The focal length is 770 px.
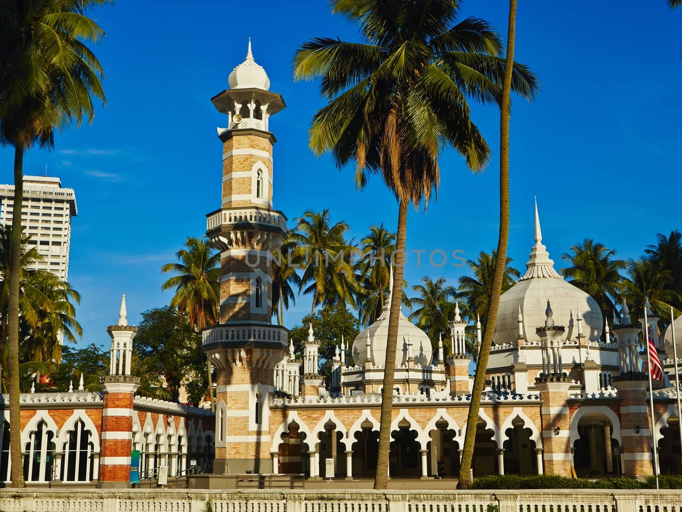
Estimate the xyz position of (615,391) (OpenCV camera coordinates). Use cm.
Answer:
(1347, 665, 3738)

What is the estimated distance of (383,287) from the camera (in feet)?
228

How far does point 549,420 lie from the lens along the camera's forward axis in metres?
37.7

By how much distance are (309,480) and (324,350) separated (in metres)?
30.7

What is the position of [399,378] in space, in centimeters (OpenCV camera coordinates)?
(401, 835, 5210)

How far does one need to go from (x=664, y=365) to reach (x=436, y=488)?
77.7 ft

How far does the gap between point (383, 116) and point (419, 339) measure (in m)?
29.0

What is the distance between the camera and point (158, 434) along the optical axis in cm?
3875

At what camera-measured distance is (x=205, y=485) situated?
3517 cm

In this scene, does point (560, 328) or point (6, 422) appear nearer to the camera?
point (6, 422)

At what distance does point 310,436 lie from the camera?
39.6 m

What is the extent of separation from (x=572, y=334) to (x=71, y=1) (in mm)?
37025

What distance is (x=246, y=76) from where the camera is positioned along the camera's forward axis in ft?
131

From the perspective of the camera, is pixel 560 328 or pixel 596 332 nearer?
pixel 560 328

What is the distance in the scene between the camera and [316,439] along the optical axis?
3950 cm

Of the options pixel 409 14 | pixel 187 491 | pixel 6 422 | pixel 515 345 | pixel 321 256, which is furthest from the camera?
pixel 321 256

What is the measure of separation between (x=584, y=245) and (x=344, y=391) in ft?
101

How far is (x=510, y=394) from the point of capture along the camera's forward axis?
39.0 metres

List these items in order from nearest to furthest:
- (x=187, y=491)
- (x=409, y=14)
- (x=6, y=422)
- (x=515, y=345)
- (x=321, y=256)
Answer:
(x=187, y=491)
(x=409, y=14)
(x=6, y=422)
(x=515, y=345)
(x=321, y=256)

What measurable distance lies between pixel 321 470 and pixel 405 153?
1005 inches

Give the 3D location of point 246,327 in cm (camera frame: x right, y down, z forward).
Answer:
(-453, 341, 3689)

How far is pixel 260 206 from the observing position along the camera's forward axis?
128 feet

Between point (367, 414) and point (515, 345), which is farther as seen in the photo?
point (515, 345)
